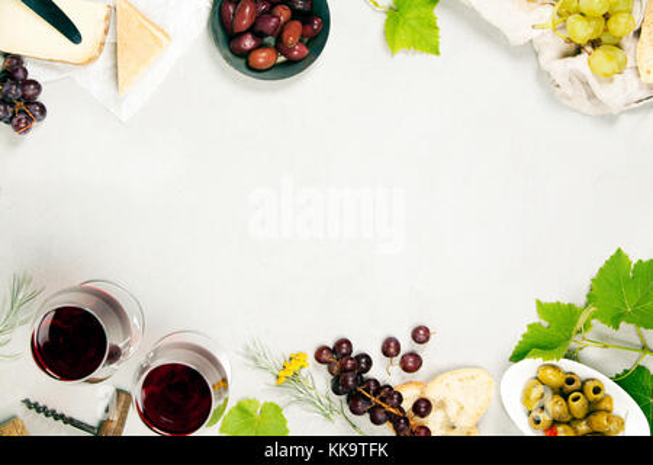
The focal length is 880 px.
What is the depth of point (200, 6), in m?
0.818
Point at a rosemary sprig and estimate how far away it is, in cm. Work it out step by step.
Position in the image: (298, 385)
Edges: (245, 346), (363, 435)
Apparent span = √((363 − 245)² + (435 − 346)²) = 148 px
Actual span ≈ 14.1 cm
Depth = focal length × actual span ÷ apparent span = 880 × 14.1 ÷ 148 = 83.8 cm
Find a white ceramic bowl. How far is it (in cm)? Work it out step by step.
Position in the image: (585, 372)
Edges: (501, 384), (640, 409)
Apparent span = √((640 − 501)² + (409 − 384)²) = 141 px
Actual span ≈ 13.4 cm
Depth = focal length × actual span ÷ apparent span = 880 × 13.4 ÷ 141 = 83.6 cm
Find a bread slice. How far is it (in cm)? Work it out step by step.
Position in the image: (452, 401)
Edges: (404, 409), (492, 394)
Apparent span = √((492 − 404)² + (409 − 394)²) = 89 px
Actual span ≈ 8.7 cm
Depth = focal length × actual span ÷ apparent span = 880 × 8.7 ÷ 89 = 86.0 cm
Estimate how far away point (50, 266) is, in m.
0.826
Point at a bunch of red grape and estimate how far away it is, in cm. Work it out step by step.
Position in the image: (372, 387)
Edges: (319, 346), (430, 433)
Apparent span = √((430 − 319)² + (433 − 346)²) = 141 px
Actual span ≈ 13.2 cm
Depth = focal length × actual span ÷ apparent span = 880 × 13.2 ÷ 141 = 82.4 cm
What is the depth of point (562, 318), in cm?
85.1
